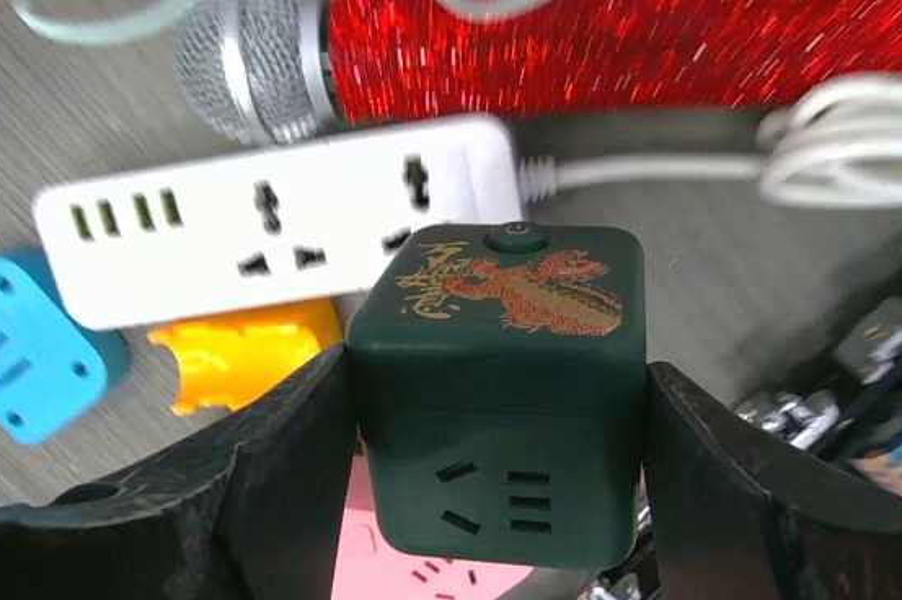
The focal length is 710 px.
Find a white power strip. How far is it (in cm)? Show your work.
Location: (274, 225)
Endpoints: (51, 266), (515, 183)
Apparent span = sqrt((515 - 51)^2 + (266 - 183)^2) = 471 px
True span ≈ 15.8 cm
Depth = focal length * true span / apparent span = 710 * 15.8 / 471 = 23.8 cm
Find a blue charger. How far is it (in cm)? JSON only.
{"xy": [35, 367], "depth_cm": 26.1}
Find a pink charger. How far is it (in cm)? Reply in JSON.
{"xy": [403, 597], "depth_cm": 26.1}
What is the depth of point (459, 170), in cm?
22.3
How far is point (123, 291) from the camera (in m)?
0.236
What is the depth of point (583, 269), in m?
0.143
